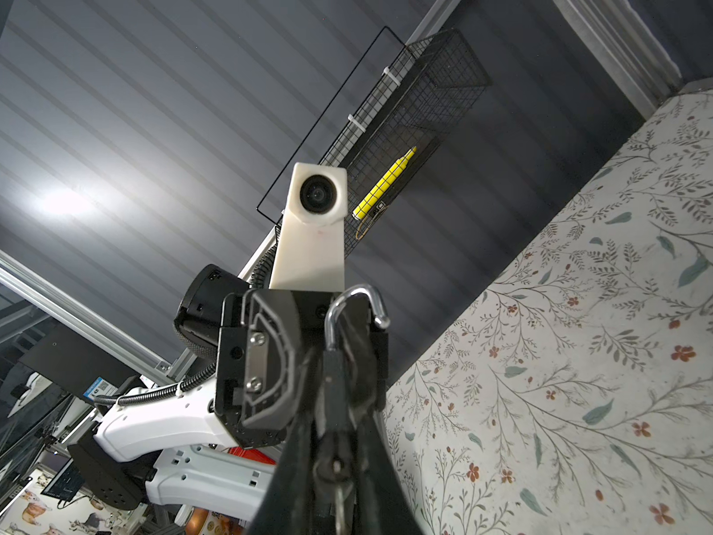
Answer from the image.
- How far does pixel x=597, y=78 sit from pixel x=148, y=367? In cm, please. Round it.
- 104 centimeters
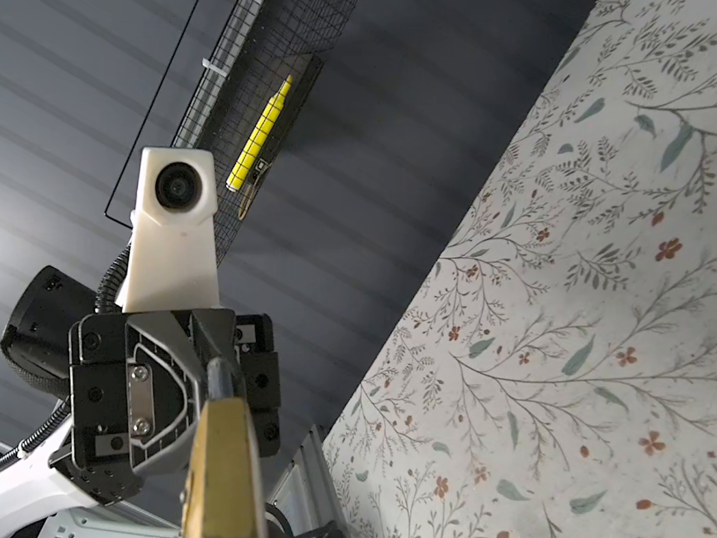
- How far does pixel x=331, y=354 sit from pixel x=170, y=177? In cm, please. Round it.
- 55 centimeters
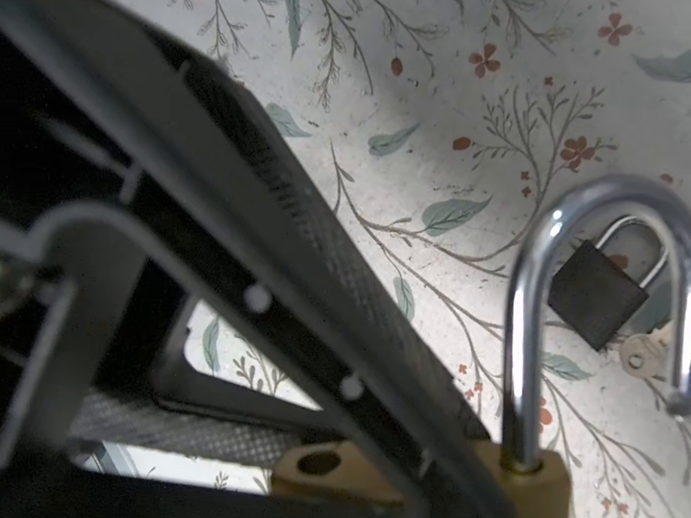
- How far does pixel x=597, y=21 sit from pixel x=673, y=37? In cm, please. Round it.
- 3 centimeters
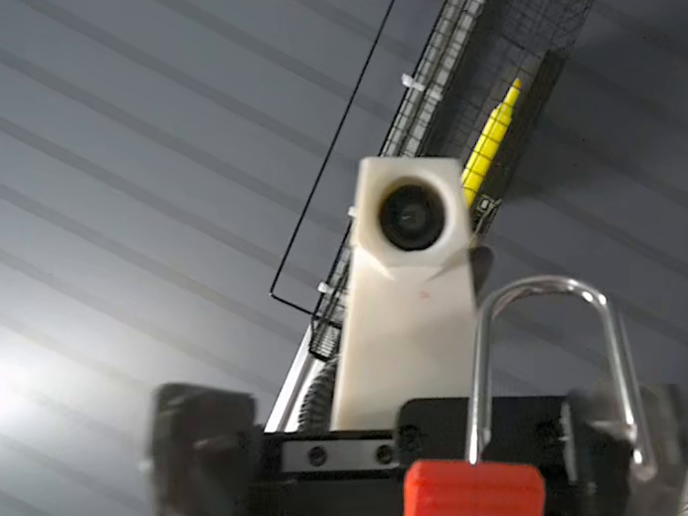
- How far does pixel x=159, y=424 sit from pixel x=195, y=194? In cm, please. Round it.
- 61 centimeters
